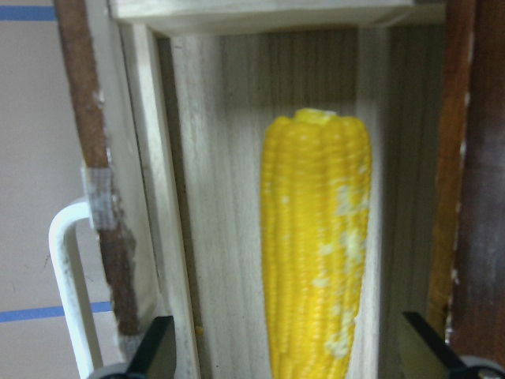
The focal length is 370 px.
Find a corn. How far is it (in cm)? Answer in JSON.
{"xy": [316, 151], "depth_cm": 14.7}
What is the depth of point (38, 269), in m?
0.310
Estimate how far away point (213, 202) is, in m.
0.205
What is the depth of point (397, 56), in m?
0.187
